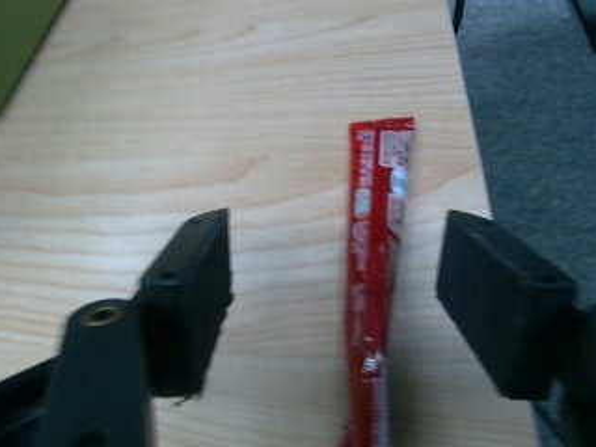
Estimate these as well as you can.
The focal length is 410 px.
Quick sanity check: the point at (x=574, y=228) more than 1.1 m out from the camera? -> no
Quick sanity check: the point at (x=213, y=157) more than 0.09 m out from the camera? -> yes
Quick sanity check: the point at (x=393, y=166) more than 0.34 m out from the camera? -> no
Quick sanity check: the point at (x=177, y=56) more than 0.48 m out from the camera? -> no
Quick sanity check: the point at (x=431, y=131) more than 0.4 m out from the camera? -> no
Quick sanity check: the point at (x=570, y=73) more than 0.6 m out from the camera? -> yes
